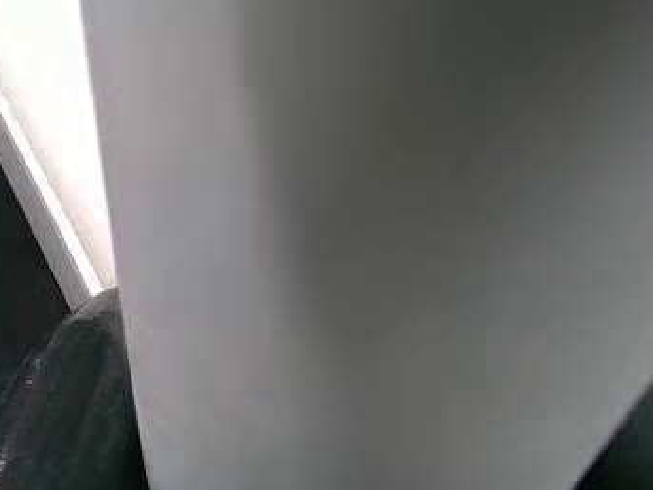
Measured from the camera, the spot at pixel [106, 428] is 6.0 centimetres away.
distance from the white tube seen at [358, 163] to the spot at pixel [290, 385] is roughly 1.6 centimetres
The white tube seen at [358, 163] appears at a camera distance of 5.0 centimetres.
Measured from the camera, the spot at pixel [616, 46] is 4.7 centimetres away.
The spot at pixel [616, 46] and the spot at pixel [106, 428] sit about 4.6 centimetres from each other.
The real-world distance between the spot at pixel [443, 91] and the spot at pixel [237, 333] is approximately 2.1 centimetres.
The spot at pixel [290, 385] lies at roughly 5.3 centimetres from the camera.
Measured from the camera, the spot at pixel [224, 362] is 5.3 centimetres away.
